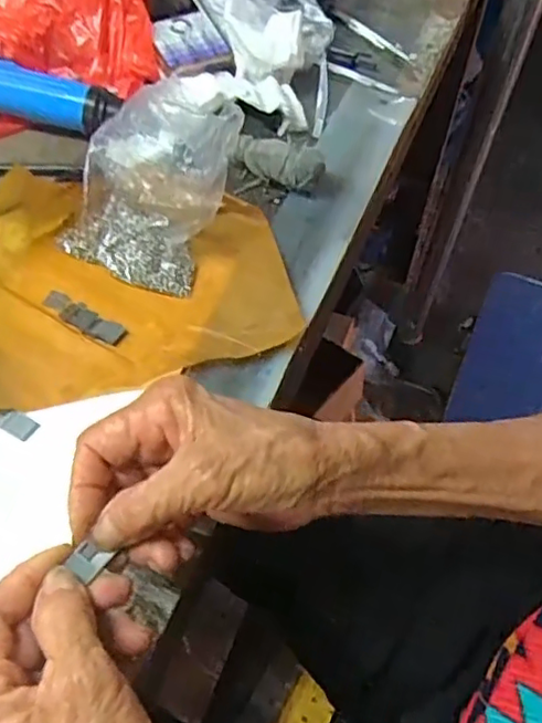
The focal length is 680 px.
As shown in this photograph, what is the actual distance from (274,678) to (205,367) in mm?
264

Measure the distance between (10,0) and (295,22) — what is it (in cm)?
22.5

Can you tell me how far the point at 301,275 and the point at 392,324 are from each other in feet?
2.776

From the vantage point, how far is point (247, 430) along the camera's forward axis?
26.8cm

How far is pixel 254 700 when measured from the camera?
491mm

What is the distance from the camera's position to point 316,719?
0.455m

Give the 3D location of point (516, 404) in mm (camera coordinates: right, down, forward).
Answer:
(385, 67, 1080)

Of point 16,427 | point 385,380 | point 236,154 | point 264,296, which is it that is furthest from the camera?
point 385,380

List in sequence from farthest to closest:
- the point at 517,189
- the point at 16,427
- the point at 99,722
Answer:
the point at 517,189 → the point at 16,427 → the point at 99,722

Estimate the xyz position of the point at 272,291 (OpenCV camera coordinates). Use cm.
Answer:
(0.0, -4.2, 40.7)

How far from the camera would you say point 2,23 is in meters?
0.525

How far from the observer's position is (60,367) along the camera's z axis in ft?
1.246

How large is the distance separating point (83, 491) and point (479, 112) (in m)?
1.146

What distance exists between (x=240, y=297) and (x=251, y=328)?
0.087ft

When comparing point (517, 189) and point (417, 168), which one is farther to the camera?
point (517, 189)

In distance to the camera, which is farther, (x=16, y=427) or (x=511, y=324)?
(x=511, y=324)

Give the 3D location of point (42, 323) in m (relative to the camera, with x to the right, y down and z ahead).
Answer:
(-0.137, -0.023, 0.400)

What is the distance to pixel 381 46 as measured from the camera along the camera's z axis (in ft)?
1.948

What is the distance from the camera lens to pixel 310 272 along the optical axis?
1.374 feet

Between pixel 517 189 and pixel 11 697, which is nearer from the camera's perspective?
pixel 11 697

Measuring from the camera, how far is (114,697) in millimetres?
212

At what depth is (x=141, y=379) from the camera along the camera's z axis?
0.374 meters

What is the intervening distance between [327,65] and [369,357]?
633 mm
